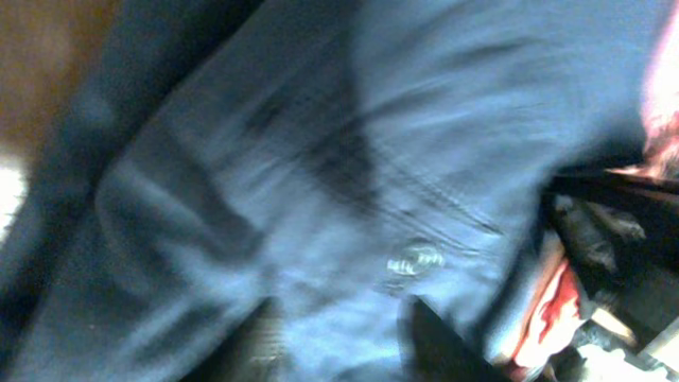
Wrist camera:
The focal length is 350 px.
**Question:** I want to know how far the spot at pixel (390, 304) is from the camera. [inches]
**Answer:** 8.5

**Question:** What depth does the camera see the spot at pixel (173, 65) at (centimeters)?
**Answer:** 9.5

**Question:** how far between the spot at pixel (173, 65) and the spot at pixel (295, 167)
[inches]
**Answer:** 2.2

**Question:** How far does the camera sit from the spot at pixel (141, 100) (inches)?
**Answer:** 3.7

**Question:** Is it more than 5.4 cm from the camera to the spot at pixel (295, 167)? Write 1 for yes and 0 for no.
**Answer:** 1

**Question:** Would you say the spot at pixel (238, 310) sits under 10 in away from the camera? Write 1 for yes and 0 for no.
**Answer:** 1

